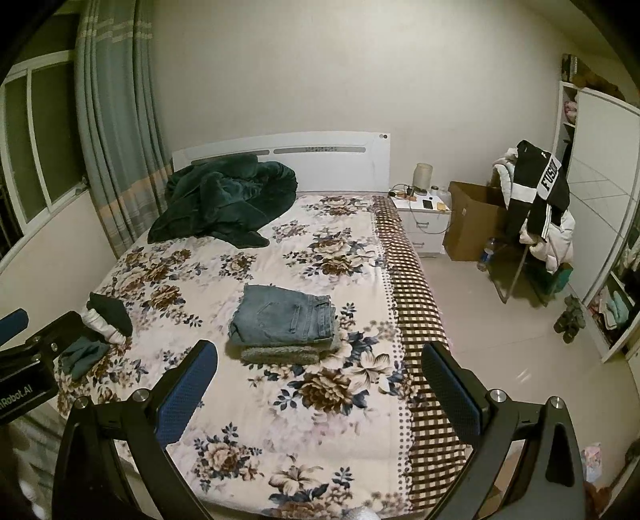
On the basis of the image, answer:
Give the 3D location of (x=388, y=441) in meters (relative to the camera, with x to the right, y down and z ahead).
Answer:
(0.195, 0.467, 0.540)

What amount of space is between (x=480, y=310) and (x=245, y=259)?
1.619m

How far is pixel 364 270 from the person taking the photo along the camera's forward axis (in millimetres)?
1097

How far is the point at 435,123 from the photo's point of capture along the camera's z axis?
153.7cm

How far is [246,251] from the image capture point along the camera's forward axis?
4.091ft

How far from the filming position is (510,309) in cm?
147.2

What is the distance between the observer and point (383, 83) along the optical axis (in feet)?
4.556

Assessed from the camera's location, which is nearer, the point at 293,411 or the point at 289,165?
the point at 293,411

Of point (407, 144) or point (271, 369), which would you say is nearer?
point (271, 369)

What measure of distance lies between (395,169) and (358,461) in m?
1.952

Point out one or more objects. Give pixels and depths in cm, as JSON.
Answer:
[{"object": "jeans", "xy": [286, 317], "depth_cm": 76.4}]

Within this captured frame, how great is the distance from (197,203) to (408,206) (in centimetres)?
145.3

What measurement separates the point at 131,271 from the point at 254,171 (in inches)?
41.46

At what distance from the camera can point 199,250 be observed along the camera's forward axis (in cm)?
126.4

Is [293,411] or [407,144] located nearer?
[293,411]

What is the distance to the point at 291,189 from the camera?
1.743 metres

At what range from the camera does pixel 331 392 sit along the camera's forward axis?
0.670 metres

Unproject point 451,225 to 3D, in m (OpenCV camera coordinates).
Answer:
(1.171, -0.395, 1.904)
